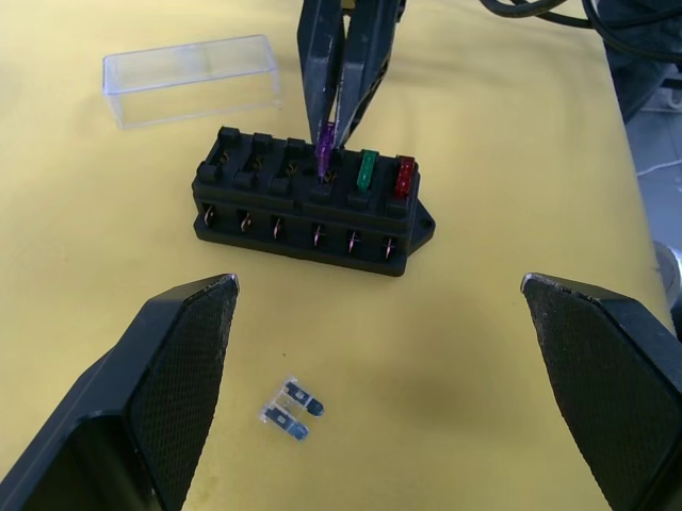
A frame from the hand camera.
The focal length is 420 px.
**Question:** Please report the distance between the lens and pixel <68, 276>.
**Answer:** 18.0 cm

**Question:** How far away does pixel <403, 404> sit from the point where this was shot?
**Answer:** 14.5 cm

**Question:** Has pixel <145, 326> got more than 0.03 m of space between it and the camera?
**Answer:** yes

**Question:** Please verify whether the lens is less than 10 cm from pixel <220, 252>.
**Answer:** no

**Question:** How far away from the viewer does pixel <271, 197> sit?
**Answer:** 17.1 cm

